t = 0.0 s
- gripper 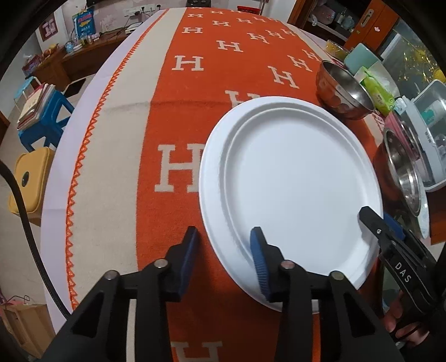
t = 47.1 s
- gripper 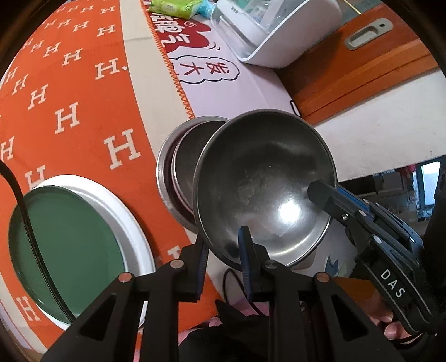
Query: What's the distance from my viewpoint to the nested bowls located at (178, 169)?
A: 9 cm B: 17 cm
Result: B
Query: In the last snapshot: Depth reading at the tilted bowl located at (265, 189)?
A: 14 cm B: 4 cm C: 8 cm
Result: A
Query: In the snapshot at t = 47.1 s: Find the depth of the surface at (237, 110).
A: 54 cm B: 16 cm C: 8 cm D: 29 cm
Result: D
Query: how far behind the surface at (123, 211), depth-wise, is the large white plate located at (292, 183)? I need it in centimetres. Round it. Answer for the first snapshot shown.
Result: 3 cm.
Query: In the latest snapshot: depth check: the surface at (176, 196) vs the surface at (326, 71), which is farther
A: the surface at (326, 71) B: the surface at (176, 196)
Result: A
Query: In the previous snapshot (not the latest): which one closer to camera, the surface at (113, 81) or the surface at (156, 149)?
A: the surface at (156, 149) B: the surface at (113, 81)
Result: A
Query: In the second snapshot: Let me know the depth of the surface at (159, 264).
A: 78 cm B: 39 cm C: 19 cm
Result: C
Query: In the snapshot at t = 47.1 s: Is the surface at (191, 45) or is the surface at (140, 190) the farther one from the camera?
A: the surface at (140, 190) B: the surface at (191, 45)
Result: B
